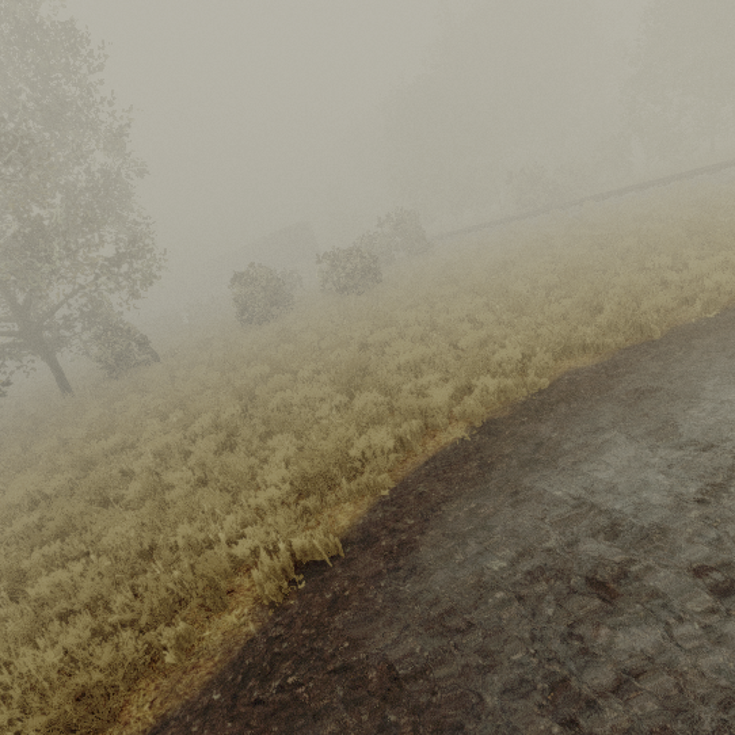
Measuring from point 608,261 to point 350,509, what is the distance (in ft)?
33.5

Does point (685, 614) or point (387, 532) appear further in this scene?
point (387, 532)

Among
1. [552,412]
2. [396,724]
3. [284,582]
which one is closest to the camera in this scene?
[396,724]

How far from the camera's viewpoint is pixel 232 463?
266 inches

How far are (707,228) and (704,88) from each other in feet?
71.0

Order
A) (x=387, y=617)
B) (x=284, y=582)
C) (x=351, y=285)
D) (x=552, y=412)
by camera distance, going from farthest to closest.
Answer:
(x=351, y=285) > (x=552, y=412) > (x=284, y=582) > (x=387, y=617)

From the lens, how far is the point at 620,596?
11.1 feet

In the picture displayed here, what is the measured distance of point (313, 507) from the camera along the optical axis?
577 centimetres

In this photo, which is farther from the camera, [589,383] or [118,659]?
[589,383]

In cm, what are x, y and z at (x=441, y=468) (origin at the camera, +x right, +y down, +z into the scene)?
(103, 140, 585)

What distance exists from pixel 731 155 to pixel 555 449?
30.3m

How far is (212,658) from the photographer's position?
4.11 metres

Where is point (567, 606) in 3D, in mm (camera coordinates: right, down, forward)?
(1671, 1996, 3432)

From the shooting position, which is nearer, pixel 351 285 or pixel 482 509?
pixel 482 509

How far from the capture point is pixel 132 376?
60.1ft

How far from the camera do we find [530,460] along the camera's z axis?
17.7ft

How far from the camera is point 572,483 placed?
15.7 ft

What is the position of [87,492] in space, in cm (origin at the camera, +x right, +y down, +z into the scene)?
(-520, 236, 824)

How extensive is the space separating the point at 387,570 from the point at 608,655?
7.00 ft

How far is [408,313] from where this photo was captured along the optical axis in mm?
13051

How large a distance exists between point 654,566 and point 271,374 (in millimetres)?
9838
